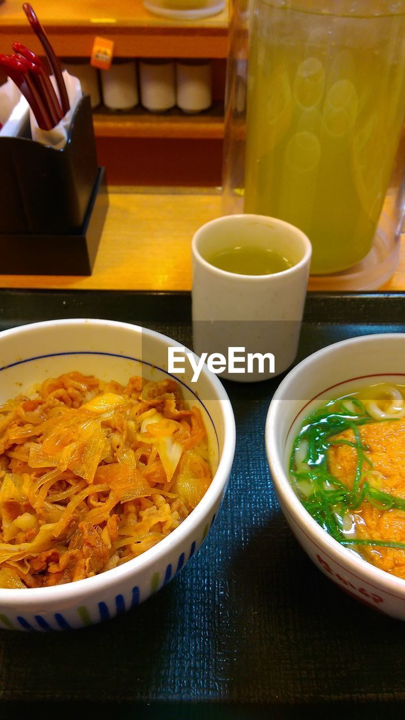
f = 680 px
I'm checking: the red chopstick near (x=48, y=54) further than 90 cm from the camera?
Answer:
Nope.
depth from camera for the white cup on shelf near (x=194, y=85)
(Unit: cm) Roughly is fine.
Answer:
92
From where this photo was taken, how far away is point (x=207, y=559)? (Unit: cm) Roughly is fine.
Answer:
39
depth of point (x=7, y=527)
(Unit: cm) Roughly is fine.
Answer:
37
